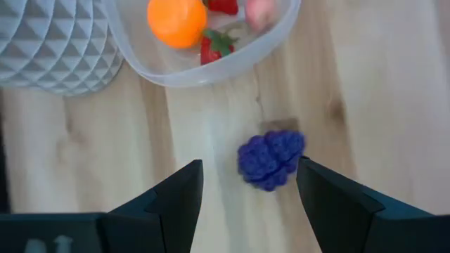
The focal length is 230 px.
To point right at the orange fruit at x=177, y=18, I need to shift 2.1 in left and 3.1 in up.
For alignment with the red toy strawberry at x=218, y=48, the direction of travel is left.
The fingertips would draw level with the red toy strawberry at x=218, y=48 after a forward move of 4.6 in.
